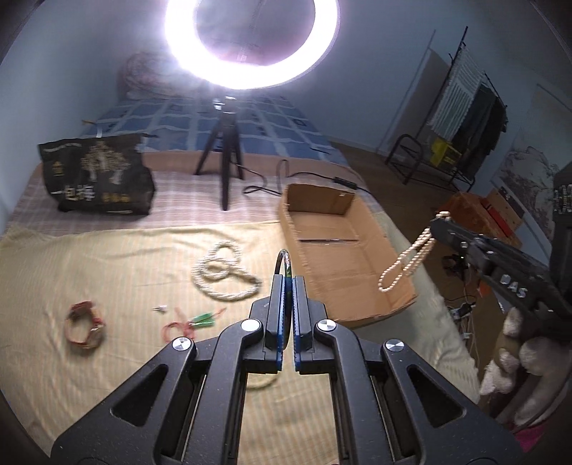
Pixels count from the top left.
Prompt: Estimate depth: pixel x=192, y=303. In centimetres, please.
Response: About 25.7 centimetres from the camera.

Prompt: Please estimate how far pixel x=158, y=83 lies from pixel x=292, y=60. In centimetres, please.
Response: Just about 86.8 centimetres.

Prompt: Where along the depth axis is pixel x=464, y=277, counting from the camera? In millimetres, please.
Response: Pixel x=464, y=277 sits about 1001 millimetres away.

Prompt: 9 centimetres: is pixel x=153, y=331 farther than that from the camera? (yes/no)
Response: yes

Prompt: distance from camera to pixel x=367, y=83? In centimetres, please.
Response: It's 150.5 centimetres away.

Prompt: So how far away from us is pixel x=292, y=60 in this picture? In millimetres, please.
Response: It's about 283 millimetres away.

